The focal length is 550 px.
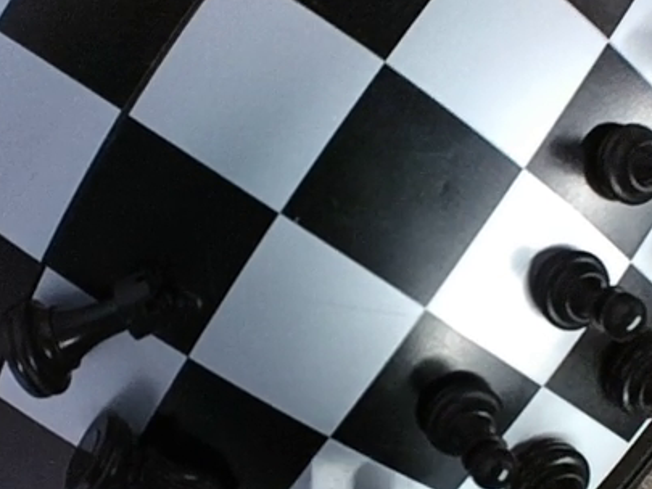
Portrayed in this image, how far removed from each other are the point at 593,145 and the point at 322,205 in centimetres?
5.3

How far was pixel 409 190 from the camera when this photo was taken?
0.095 meters

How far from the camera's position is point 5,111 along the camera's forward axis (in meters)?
0.088

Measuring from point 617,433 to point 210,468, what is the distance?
0.090 metres

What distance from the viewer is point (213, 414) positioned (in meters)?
0.101

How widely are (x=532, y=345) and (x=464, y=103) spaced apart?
4.8cm

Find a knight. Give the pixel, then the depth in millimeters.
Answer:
(158, 473), 94 millimeters

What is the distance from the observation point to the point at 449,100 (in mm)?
93

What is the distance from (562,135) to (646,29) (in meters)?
0.030

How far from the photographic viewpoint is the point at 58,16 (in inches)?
3.35

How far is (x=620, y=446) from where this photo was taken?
0.359 ft

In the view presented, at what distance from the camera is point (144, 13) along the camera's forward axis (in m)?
0.086

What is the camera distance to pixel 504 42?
0.299 feet

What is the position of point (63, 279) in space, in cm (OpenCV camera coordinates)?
(-4.8, 0.6, 9.4)

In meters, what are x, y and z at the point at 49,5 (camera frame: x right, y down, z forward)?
(-0.050, -0.043, 0.085)
